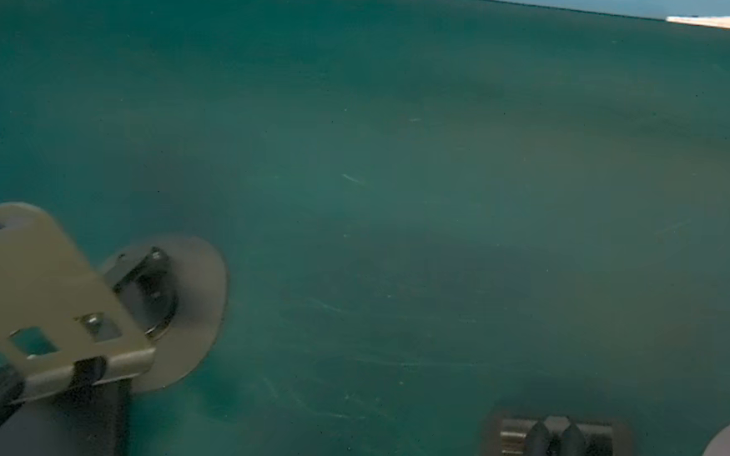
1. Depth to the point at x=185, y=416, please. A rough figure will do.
approximately 31cm
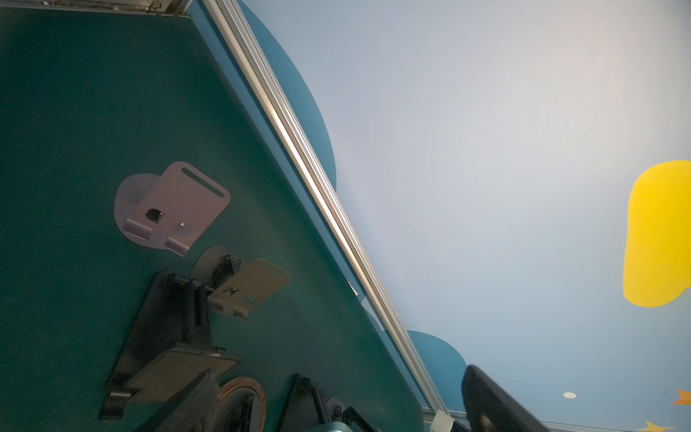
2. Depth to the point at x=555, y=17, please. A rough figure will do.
approximately 26cm
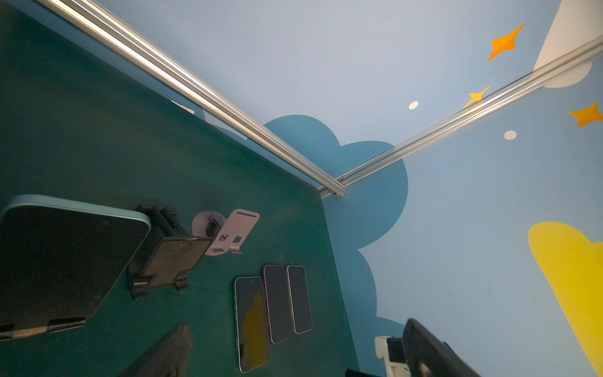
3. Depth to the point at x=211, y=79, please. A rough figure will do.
approximately 41cm
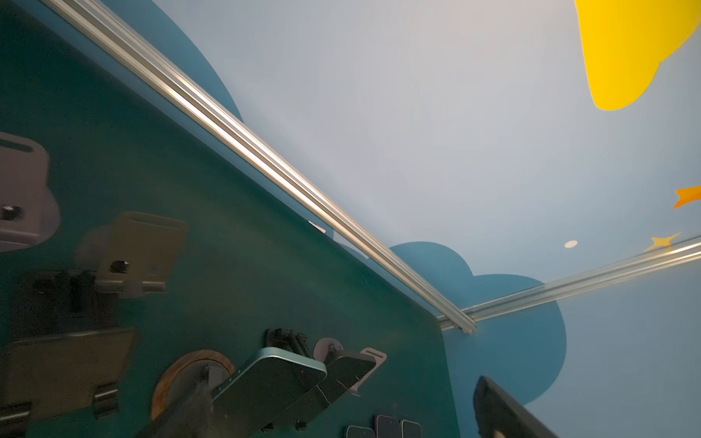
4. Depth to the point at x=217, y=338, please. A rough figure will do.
approximately 32cm
